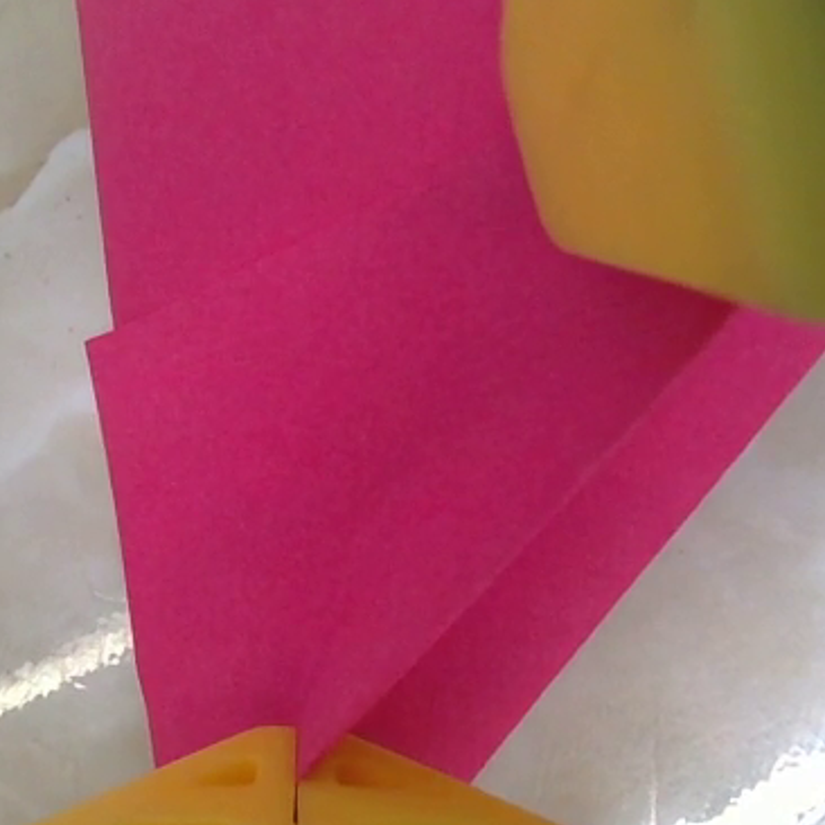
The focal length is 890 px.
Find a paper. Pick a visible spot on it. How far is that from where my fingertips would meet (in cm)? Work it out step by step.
Where the fingertips would meet: pixel (299, 775), depth ≈ 9.4 cm
Paper: pixel (400, 449), depth ≈ 9.9 cm
Ahead = object depth − fingertip depth = 9.9 − 9.4 = 0.5 cm
Right of the fingertips ≈ 1.1 cm
Down from the fingertips ≈ -3.4 cm
Total distance = √(ahead² + right² + down²) = √(0.5² + 1.1² + (-3.4)²) = 3.6 cm
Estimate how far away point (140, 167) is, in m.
0.110
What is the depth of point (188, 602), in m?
0.106
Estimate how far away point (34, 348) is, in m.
0.113
